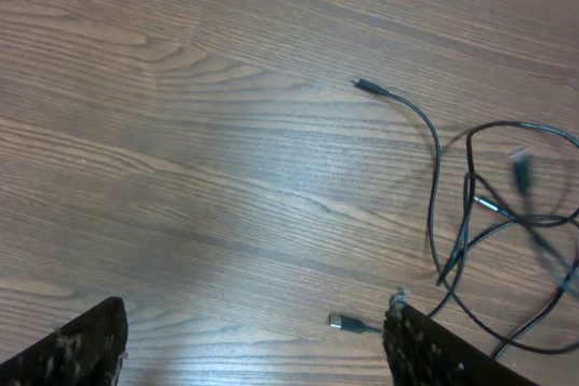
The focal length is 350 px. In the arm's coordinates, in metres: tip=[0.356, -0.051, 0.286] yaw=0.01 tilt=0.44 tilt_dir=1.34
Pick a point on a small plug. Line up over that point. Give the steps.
Small plug: at (342, 322)
Going straight down, the gripper lands at: (229, 216)
Error right in the image: about 0.131 m
Error up in the image: about -0.124 m
Image right, in the arm's axes = (cos(yaw), sin(yaw)) = (cos(0.01), sin(0.01)) = (1.000, 0.010)
Image up, in the arm's axes = (-sin(yaw), cos(yaw)) = (-0.010, 1.000)
Move = error right * image right + error up * image up = 0.131 * (1.000, 0.010) + (-0.124) * (-0.010, 1.000) = (0.132, -0.123) m
New position = tip + move = (0.356, -0.051) + (0.132, -0.123) = (0.488, -0.174) m
Distance to move = sqrt(0.132^2 + (-0.123)^2) = 0.180 m
Lined up to begin with (within 0.02 m)? 0.180 >= 0.02, so no
